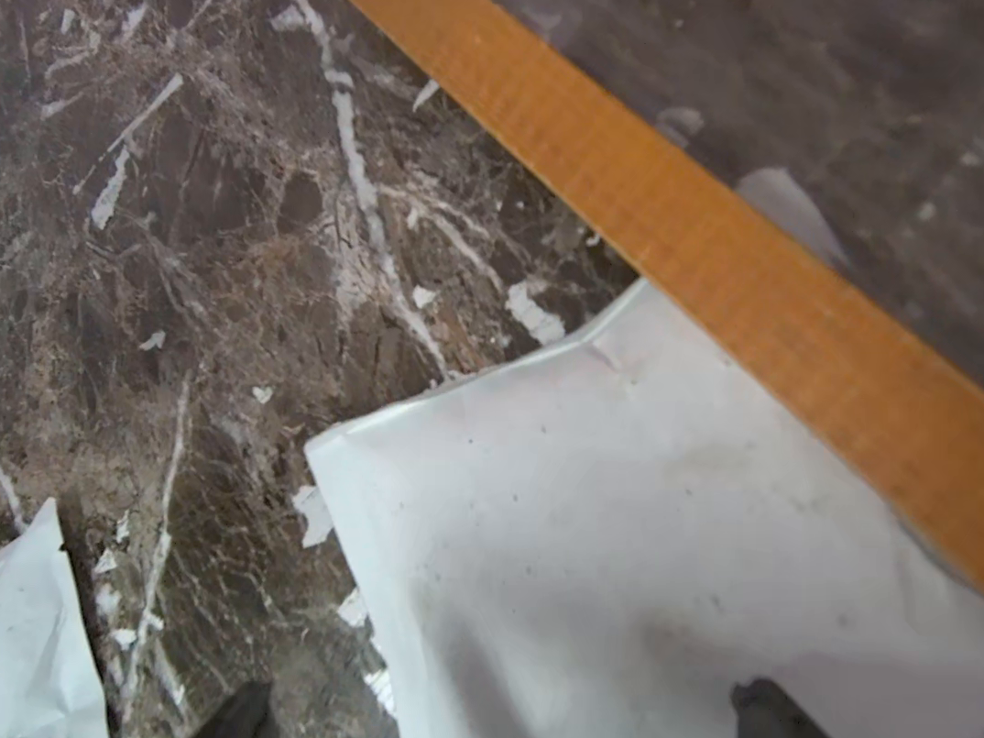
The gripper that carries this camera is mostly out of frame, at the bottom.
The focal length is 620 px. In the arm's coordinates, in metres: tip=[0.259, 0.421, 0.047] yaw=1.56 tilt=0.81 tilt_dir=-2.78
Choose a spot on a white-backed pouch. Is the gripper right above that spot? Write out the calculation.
White-backed pouch: at (627, 577)
Where the gripper would land: (552, 687)
Error right in the image: about 0.016 m
Error up in the image: about 0.019 m
Image right, in the arm's axes = (cos(yaw), sin(yaw)) = (cos(1.56), sin(1.56)) = (0.011, 1.000)
Image up, in the arm's axes = (-sin(yaw), cos(yaw)) = (-1.000, 0.011)
Move = error right * image right + error up * image up = 0.016 * (0.011, 1.000) + 0.019 * (-1.000, 0.011) = (-0.019, 0.016) m
Target = tip + move = (0.259, 0.421) + (-0.019, 0.016) = (0.240, 0.437) m
Length of the move = sqrt((-0.019)^2 + 0.016^2) = 0.025 m
Lined up (within 0.02 m)? 0.025 >= 0.02, so no
